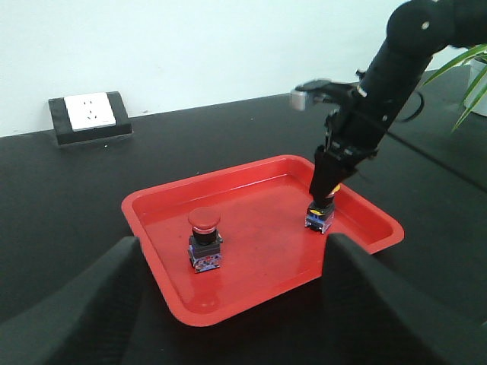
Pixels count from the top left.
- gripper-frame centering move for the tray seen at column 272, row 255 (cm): 5.4 right, then 21.9 down
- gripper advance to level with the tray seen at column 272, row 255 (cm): 31.5
